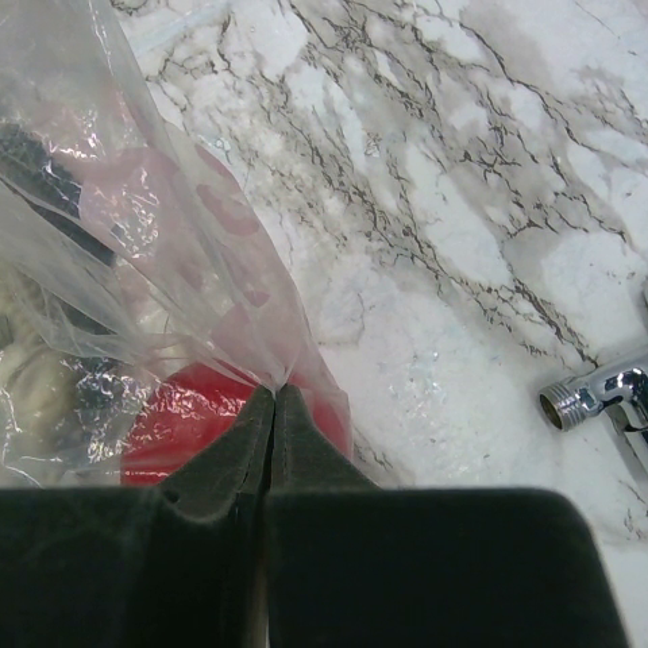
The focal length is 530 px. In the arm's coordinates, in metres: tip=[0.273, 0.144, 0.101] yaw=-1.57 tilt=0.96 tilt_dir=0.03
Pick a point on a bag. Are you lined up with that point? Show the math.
Bag: at (97, 300)
Where the gripper would land if it went straight down: (294, 388)
Offset right in the image ≈ -0.086 m
Offset up in the image ≈ 0.039 m
Image right, in the arm's axes = (cos(yaw), sin(yaw)) = (cos(-1.57), sin(-1.57)) = (0.001, -1.000)
Image up, in the arm's axes = (-sin(yaw), cos(yaw)) = (1.000, 0.001)
Move = offset right · image right + offset up · image up = -0.086 · (0.001, -1.000) + 0.039 · (1.000, 0.001) = (0.039, 0.086) m
Target = tip + move = (0.273, 0.144) + (0.039, 0.086) = (0.312, 0.230) m
Length of the move = √(0.039² + 0.086²) = 0.094 m
Lined up (within 0.02 m)? 0.094 ≥ 0.02, so no
